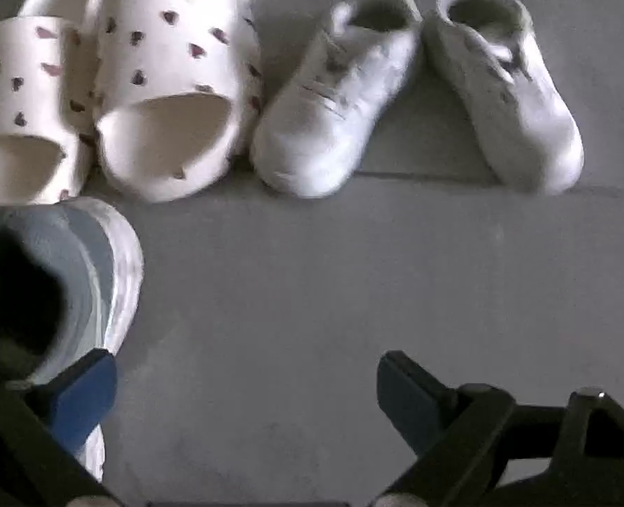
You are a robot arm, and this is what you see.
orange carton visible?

no

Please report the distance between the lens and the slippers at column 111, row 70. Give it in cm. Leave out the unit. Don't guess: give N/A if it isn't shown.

29.5

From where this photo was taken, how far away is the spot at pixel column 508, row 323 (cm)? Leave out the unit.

28.8

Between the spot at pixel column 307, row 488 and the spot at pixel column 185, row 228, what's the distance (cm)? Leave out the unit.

17.9

